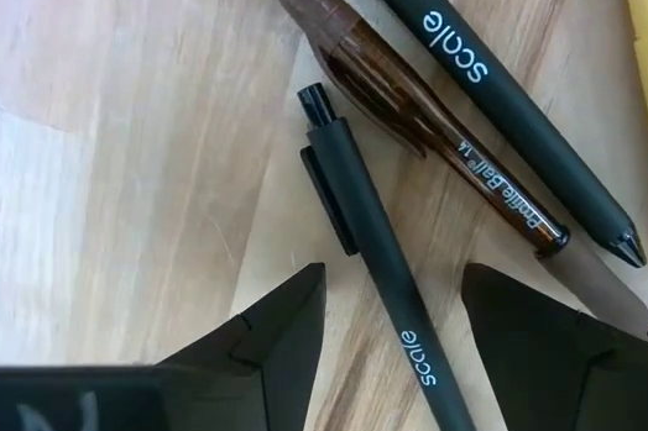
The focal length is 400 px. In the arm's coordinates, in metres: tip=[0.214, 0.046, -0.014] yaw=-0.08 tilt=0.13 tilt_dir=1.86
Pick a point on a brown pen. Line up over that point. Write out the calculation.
Brown pen: pixel (367, 69)
Going straight down, the gripper lands at: (406, 284)
Offset right in the picture ≈ -0.010 m
Offset up in the picture ≈ 0.053 m
Picture right, in the arm's axes = (cos(yaw), sin(yaw)) = (cos(-0.08), sin(-0.08)) = (0.997, -0.080)
Picture up, in the arm's axes = (-sin(yaw), cos(yaw)) = (0.080, 0.997)
Move = offset right * picture right + offset up * picture up = -0.010 * (0.997, -0.080) + 0.053 * (0.080, 0.997) = (-0.006, 0.054) m
Target = tip + move = (0.214, 0.046) + (-0.006, 0.054) = (0.208, 0.100) m
Distance to move = sqrt((-0.006)^2 + 0.054^2) = 0.054 m
Lined up before the move (within 0.02 m)? 0.054 >= 0.02, so no
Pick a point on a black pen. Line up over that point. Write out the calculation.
Black pen: pixel (442, 31)
Going straight down, the gripper lands at: (406, 284)
Offset right in the picture ≈ 0.005 m
Offset up in the picture ≈ 0.062 m
Picture right, in the arm's axes = (cos(yaw), sin(yaw)) = (cos(-0.08), sin(-0.08)) = (0.997, -0.080)
Picture up, in the arm's axes = (-sin(yaw), cos(yaw)) = (0.080, 0.997)
Move = offset right * picture right + offset up * picture up = 0.005 * (0.997, -0.080) + 0.062 * (0.080, 0.997) = (0.010, 0.061) m
Target = tip + move = (0.214, 0.046) + (0.010, 0.061) = (0.224, 0.107) m
Distance to move = sqrt(0.010^2 + 0.061^2) = 0.062 m
Lined up before the move (within 0.02 m)? 0.062 >= 0.02, so no
